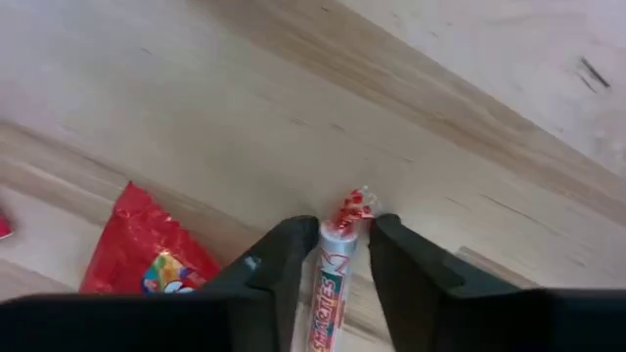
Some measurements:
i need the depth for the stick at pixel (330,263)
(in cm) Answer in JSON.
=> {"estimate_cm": 10.4}
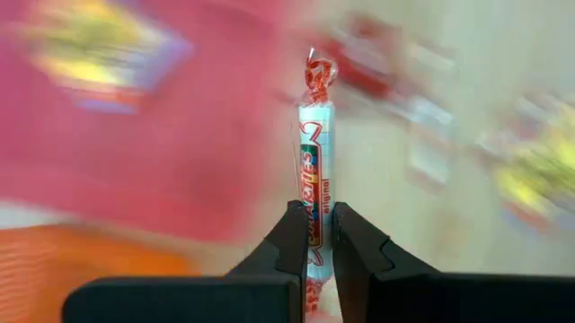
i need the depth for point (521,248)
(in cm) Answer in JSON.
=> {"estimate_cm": 28.8}
